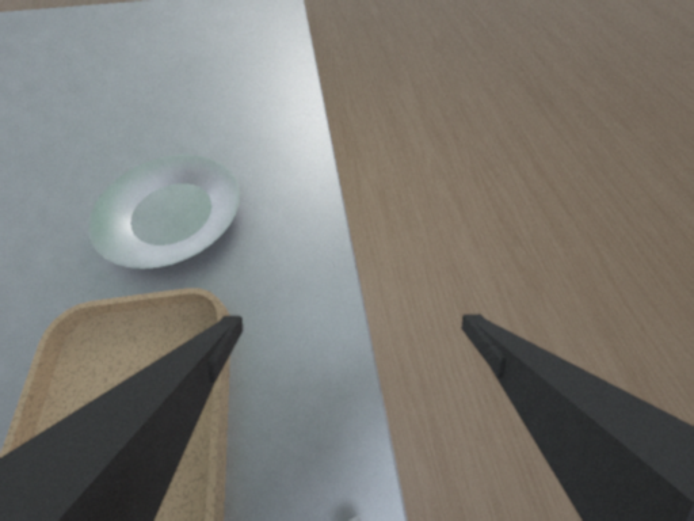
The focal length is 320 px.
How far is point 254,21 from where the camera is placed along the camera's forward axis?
562 millimetres

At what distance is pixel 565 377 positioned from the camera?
3.57 inches

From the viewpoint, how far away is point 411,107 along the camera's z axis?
152.8 centimetres

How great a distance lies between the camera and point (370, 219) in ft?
3.91

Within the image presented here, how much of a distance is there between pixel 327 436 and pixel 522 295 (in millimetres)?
979

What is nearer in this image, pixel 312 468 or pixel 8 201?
pixel 312 468

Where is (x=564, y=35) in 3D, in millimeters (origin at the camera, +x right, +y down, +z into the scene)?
(1241, -1280, 1854)

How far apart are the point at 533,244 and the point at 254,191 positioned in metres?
1.07

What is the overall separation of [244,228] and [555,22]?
8.232 feet

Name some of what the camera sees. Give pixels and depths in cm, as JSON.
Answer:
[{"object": "tray", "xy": [113, 354], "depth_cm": 26.5}]

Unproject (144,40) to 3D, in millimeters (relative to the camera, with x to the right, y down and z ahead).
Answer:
(-332, -361, 532)

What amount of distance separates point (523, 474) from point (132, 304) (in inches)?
36.69

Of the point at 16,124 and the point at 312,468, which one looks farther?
the point at 16,124

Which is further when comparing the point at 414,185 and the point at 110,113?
the point at 414,185

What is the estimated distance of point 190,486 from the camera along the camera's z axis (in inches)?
8.64

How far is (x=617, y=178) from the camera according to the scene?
1285mm

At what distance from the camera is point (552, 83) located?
63.70 inches

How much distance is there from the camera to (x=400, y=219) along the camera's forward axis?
1.19 meters
